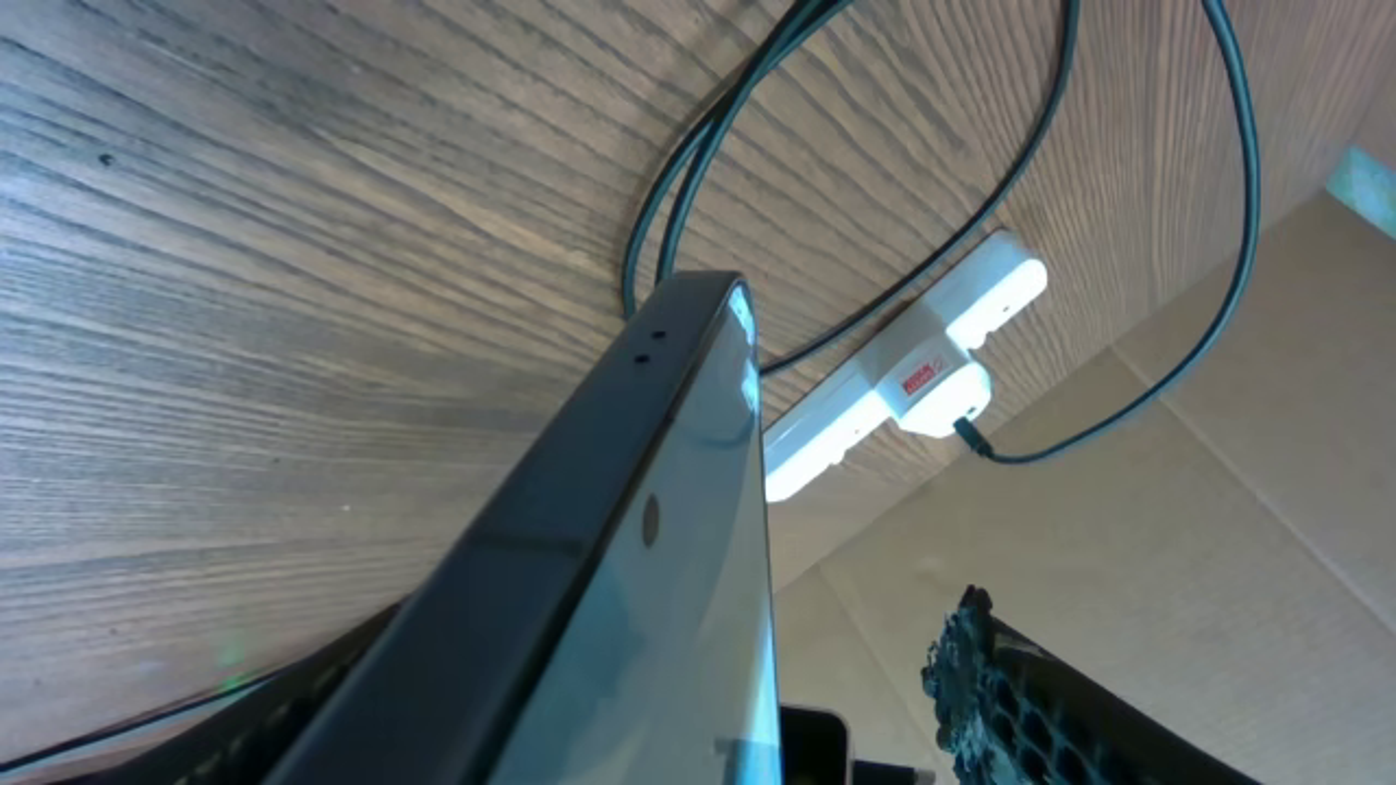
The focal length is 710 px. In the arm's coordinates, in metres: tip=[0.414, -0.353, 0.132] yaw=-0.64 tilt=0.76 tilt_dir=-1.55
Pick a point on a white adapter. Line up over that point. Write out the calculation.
White adapter: at (912, 380)
Where the gripper would land: (389, 83)
Gap right in the image ≈ 0.181 m
Gap up in the image ≈ -0.205 m
Image right, in the arm's axes = (cos(yaw), sin(yaw)) = (cos(-0.64), sin(-0.64)) = (0.802, -0.597)
Image up, in the arm's axes = (-sin(yaw), cos(yaw)) = (0.597, 0.802)
Move = gap right × image right + gap up × image up = 0.181 × (0.802, -0.597) + (-0.205) × (0.597, 0.802) = (0.023, -0.272) m
Goal = tip + move = (0.414, -0.353) + (0.023, -0.272) = (0.437, -0.625) m
Length of the move = √(0.023² + (-0.272)²) = 0.273 m
Lined up already (within 0.02 m)? 0.273 ≥ 0.02, so no
